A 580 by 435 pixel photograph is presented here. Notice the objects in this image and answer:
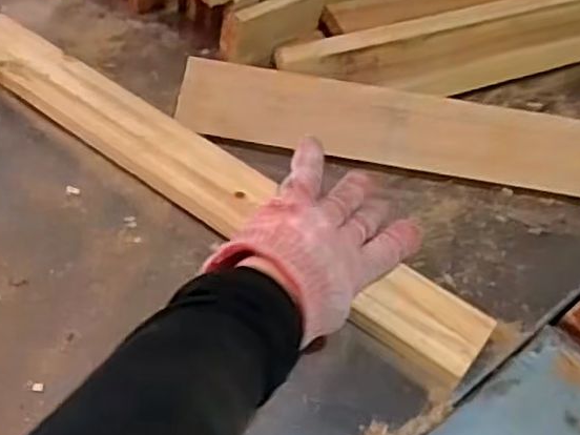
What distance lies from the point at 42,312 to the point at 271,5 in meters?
0.35

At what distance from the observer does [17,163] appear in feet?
1.71

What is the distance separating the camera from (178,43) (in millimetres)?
667

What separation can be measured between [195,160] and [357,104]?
0.465 feet

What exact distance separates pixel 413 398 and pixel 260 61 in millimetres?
343

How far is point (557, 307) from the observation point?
50.9 centimetres

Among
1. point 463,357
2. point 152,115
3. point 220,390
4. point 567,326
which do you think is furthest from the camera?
point 152,115

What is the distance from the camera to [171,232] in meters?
0.50

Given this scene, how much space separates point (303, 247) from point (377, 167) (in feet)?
0.66

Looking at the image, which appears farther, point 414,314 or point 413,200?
point 413,200

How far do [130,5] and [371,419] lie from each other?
472 millimetres

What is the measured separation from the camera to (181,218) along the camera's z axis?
20.03 inches

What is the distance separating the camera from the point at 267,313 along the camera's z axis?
1.059 ft

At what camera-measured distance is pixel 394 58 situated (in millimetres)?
639

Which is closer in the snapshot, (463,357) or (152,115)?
(463,357)

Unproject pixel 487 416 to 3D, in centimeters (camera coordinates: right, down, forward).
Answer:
(11.9, 12.2, 43.3)

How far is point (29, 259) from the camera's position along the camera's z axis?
464 mm

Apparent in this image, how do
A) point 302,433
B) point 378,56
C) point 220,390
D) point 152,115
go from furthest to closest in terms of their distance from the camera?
point 378,56 > point 152,115 > point 302,433 > point 220,390

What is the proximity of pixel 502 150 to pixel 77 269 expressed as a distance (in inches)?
13.95

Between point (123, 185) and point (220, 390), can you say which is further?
point (123, 185)

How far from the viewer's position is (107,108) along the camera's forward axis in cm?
55.6

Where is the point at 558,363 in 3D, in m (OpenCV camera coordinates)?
(0.173, 0.095, 0.468)

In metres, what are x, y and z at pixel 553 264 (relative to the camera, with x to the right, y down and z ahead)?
(0.195, 0.036, 0.541)
